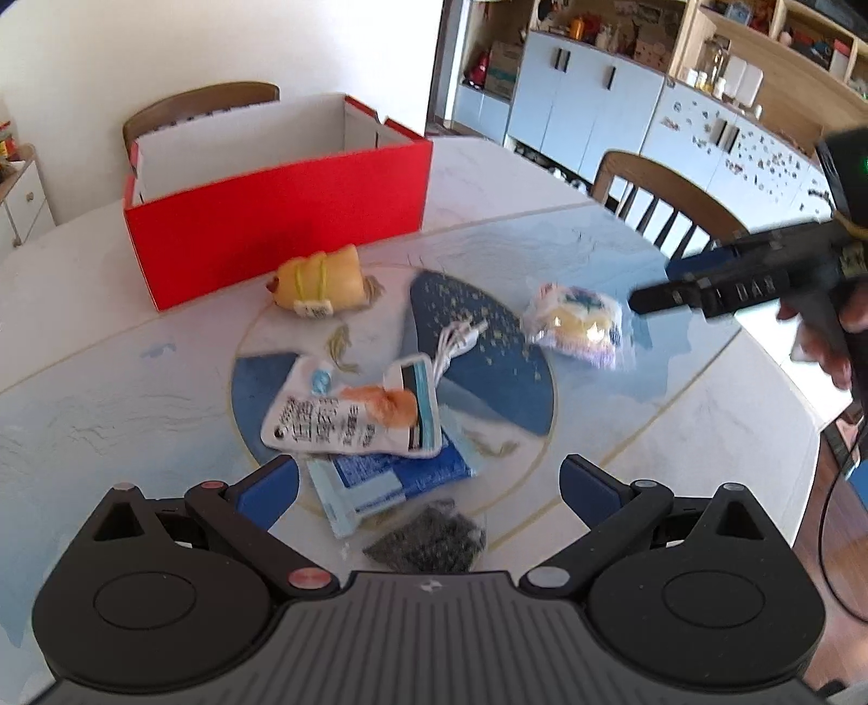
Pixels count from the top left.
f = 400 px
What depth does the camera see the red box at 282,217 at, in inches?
12 in.

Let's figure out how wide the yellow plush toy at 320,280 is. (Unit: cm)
5 cm.

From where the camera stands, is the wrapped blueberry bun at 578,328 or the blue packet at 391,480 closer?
The blue packet.

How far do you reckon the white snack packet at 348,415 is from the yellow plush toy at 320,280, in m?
0.11 m.

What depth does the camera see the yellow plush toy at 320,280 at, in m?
0.29 m.

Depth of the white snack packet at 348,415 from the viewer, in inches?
9 in.

